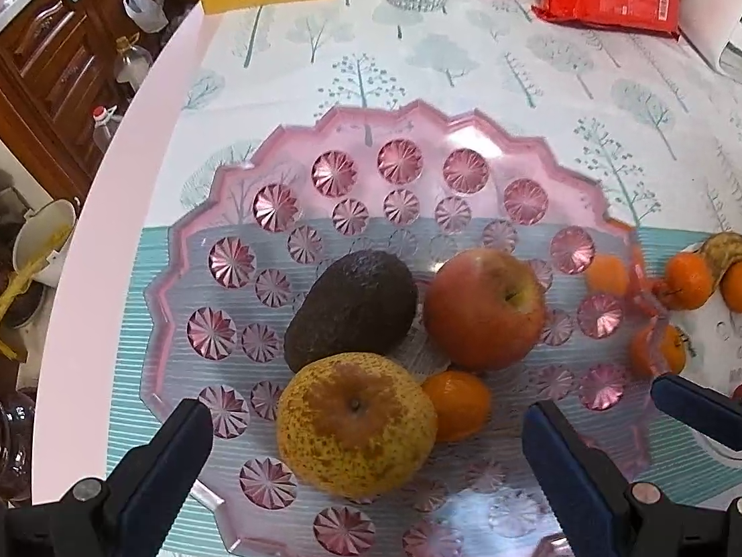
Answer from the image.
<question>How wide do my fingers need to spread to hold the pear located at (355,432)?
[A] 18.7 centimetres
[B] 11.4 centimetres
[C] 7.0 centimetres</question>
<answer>C</answer>
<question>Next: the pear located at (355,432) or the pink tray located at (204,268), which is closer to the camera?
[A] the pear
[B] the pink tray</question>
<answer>A</answer>
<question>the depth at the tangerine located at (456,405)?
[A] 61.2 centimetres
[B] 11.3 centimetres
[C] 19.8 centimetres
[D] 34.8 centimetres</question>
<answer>C</answer>
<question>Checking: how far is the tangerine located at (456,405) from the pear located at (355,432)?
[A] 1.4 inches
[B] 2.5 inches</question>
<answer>B</answer>
